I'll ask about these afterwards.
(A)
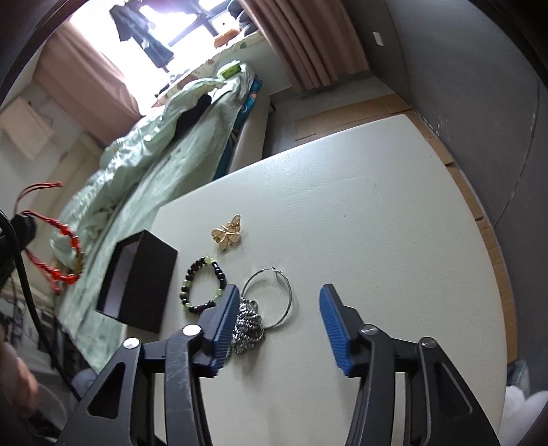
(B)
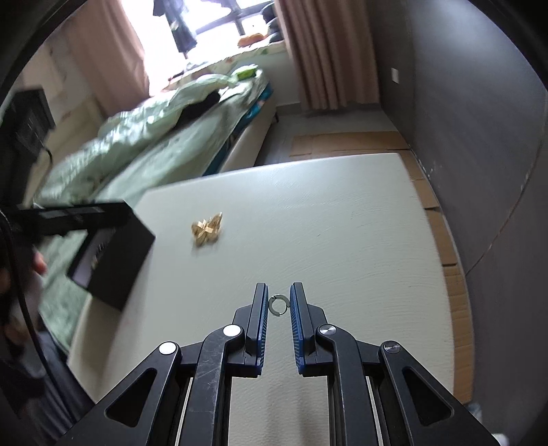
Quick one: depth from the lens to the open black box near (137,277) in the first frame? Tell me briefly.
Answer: Roughly 19.7 cm from the viewpoint.
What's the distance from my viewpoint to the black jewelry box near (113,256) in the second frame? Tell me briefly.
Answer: About 18.8 cm from the camera.
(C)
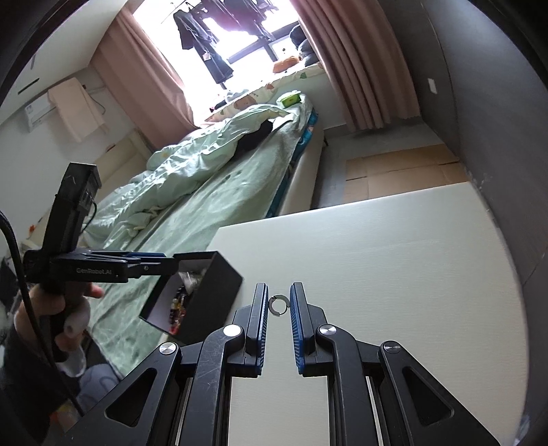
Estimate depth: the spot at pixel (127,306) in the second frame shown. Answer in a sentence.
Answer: Its depth is about 19.4 cm.
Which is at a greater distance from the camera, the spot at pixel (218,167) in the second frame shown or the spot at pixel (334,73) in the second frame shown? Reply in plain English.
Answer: Looks like the spot at pixel (334,73) in the second frame shown.
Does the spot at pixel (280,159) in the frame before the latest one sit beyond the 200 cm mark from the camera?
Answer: No.
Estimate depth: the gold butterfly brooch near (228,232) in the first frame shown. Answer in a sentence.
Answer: The gold butterfly brooch near (228,232) in the first frame shown sits about 22.0 cm away.
